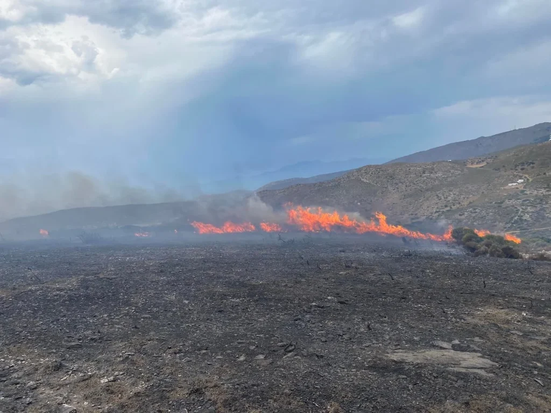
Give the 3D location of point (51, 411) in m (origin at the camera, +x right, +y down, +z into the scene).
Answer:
(-5.19, 4.74, 8.35)

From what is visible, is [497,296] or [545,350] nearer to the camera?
[545,350]

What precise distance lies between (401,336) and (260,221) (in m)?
54.1

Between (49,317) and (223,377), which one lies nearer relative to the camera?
(223,377)

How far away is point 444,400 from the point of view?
8445mm

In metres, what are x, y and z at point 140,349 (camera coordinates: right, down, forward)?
(-4.43, 4.69, 11.81)

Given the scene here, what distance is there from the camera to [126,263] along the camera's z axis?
29.7 metres

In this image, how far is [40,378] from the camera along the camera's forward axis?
32.9 ft

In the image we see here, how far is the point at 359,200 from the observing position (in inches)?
2899

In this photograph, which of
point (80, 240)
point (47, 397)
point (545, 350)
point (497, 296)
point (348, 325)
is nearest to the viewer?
point (47, 397)

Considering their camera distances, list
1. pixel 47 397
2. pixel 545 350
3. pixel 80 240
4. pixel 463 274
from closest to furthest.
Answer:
1. pixel 47 397
2. pixel 545 350
3. pixel 463 274
4. pixel 80 240

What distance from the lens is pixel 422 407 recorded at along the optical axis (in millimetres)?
8211

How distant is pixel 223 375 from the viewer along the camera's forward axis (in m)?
10.0

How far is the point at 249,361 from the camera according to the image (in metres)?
10.8

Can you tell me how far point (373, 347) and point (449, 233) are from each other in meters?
39.3

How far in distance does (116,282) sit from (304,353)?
15410 millimetres

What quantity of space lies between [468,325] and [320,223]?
148 ft

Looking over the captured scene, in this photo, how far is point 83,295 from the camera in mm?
19297

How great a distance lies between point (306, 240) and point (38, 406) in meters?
39.4

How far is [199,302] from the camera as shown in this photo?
1750 cm

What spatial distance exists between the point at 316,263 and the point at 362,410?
19309 mm

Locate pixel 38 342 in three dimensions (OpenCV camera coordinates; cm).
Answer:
(-838, 480, 1276)

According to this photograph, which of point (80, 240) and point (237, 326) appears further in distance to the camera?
point (80, 240)
